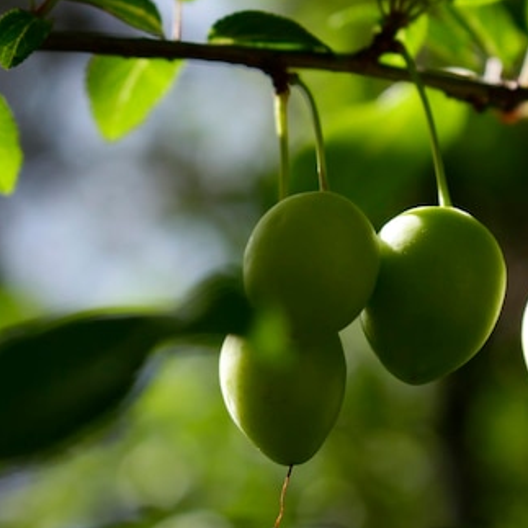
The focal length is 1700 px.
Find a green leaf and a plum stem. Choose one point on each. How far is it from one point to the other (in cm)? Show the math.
Green leaf: pixel (40, 386), depth: about 12.7 cm
Plum stem: pixel (430, 129), depth: about 21.2 cm
Gap in the image plane: about 3.9 cm
Depth gap = 21.2 - 12.7 = 8.5 cm
Distance = sqrt(gap in the image plane^2 + depth gap^2) = sqrt(3.9^2 + 8.5^2) = 9.4 cm
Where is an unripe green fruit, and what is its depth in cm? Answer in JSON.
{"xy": [434, 293], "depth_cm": 19.2}
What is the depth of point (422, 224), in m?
0.20
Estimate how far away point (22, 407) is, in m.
0.13
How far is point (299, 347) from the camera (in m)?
0.19
